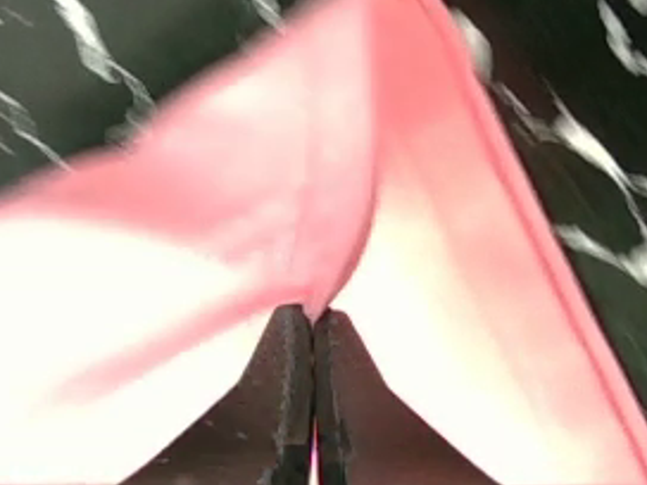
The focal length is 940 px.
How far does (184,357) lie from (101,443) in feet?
0.155

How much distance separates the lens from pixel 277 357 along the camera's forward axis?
0.120 meters

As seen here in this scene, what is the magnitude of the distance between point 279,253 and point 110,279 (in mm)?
62

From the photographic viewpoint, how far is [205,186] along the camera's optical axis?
0.266 metres

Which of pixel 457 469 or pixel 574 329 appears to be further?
pixel 574 329

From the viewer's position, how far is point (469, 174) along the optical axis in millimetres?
226

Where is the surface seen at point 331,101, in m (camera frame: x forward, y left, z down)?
(0.239, -0.002, -0.037)

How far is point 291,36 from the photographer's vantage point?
240 mm

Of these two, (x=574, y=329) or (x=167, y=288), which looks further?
(x=167, y=288)

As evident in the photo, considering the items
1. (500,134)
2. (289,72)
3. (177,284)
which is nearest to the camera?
(500,134)

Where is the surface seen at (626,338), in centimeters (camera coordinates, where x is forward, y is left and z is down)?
(21.8, -7.1, 2.2)

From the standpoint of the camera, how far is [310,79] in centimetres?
24.0

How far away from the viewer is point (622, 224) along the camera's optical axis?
0.700 feet

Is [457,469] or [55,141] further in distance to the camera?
[55,141]

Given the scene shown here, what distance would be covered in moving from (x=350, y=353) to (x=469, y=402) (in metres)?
0.124

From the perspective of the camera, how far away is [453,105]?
8.84 inches

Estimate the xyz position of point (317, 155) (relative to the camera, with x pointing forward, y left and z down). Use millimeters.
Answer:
(248, 2, -23)

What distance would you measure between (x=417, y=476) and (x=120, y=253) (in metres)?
0.216

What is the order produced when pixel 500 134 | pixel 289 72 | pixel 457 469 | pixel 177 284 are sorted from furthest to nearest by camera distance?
1. pixel 177 284
2. pixel 289 72
3. pixel 500 134
4. pixel 457 469

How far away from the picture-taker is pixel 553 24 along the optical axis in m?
0.211

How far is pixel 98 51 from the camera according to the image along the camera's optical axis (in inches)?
10.53

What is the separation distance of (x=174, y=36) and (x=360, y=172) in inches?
2.58
